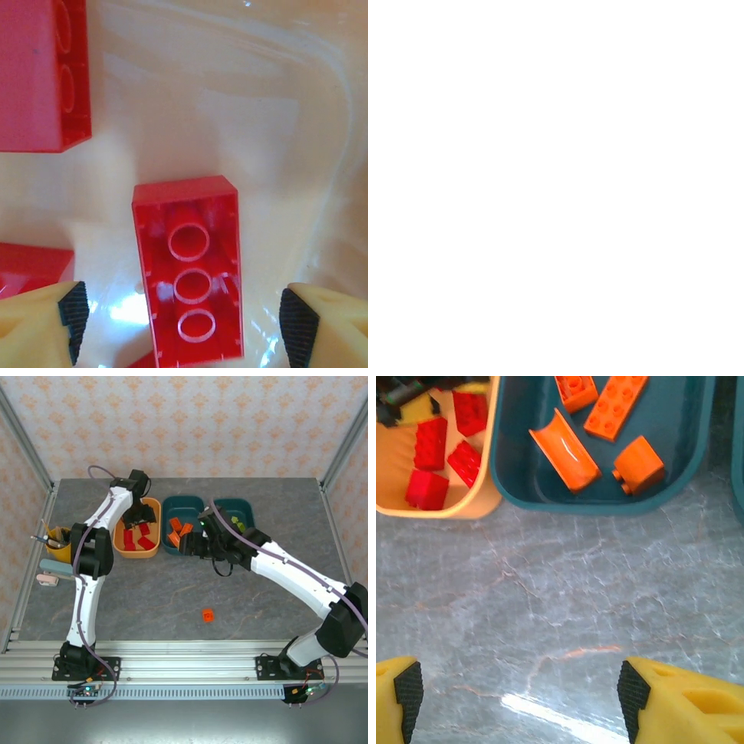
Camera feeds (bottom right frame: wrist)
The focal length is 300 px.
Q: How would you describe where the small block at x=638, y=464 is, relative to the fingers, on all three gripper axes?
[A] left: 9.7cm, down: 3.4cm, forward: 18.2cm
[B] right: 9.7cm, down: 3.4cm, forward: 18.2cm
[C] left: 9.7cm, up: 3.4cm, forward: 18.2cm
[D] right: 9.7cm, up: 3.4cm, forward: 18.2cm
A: D
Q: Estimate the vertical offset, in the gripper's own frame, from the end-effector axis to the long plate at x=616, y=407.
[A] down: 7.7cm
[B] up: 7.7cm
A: B
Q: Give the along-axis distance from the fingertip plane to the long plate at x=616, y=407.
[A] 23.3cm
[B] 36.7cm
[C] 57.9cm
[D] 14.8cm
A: A
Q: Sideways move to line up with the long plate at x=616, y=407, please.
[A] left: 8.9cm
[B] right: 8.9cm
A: B
